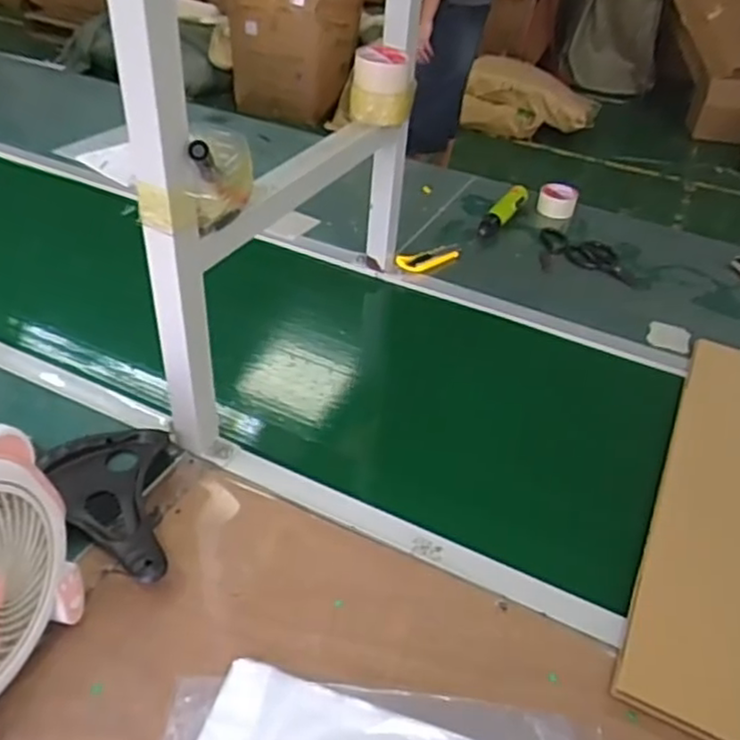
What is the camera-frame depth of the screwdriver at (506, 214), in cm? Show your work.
Opposite edges: (478, 235), (526, 188)
Real span across the view ≈ 14.1 cm
Span in the image = √((526 − 478)² + (235 − 188)²) = 67 px
Focal length ≈ 690 px
Distance = focal length × real span ÷ span in the image = 690 × 14.1 ÷ 67 = 145.2 cm
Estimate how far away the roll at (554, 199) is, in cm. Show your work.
Opposite edges: (537, 200), (577, 200)
Real span across the view ≈ 8.6 cm
Span in the image = 577 − 537 = 40 px
Distance = focal length × real span ÷ span in the image = 690 × 8.6 ÷ 40 = 148.3 cm
